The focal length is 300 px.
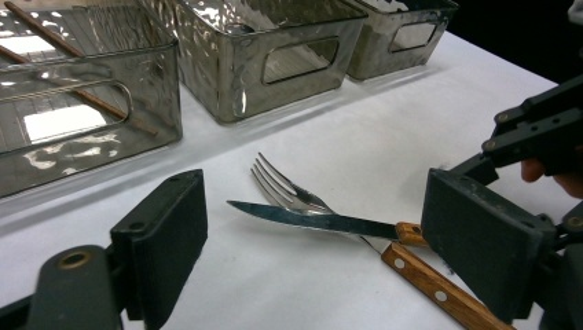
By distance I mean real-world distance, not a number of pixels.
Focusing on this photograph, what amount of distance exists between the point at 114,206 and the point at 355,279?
5.83 inches

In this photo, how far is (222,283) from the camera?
156mm

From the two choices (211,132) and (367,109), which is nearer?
(211,132)

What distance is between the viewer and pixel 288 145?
0.242 meters

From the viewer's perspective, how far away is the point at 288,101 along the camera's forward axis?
0.272 m

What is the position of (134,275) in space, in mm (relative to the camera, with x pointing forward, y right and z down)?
(64, -34, 24)

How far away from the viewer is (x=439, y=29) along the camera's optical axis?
0.362 m

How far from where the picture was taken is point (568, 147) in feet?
0.550

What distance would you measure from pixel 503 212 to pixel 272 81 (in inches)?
7.94

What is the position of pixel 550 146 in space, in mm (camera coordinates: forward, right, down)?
(168, 149, -10)

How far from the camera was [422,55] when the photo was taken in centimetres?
38.2

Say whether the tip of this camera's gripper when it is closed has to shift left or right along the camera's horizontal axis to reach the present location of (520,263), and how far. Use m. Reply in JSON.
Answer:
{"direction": "right", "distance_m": 0.039}

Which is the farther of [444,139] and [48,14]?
[48,14]

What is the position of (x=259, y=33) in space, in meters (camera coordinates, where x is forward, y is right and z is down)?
(0.200, -0.021, -0.088)

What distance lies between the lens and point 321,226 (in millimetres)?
174

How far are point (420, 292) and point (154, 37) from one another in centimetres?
23.2

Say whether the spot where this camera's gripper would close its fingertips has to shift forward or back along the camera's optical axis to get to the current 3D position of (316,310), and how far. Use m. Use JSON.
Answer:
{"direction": "forward", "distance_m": 0.043}

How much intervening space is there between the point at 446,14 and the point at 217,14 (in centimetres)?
28.4

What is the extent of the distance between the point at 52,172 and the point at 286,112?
0.578ft

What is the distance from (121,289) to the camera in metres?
0.062

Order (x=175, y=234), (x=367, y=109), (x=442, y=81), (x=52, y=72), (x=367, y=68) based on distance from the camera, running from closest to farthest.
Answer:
(x=175, y=234)
(x=52, y=72)
(x=367, y=109)
(x=367, y=68)
(x=442, y=81)

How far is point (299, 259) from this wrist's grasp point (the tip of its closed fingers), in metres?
0.079

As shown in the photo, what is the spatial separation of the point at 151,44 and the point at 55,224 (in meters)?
0.130

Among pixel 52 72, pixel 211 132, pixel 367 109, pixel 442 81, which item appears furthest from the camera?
pixel 442 81

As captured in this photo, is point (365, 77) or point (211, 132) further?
point (365, 77)

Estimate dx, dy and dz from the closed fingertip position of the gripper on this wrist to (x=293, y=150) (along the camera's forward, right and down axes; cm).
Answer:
(12.6, -0.8, -1.8)

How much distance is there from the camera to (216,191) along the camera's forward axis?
0.648ft
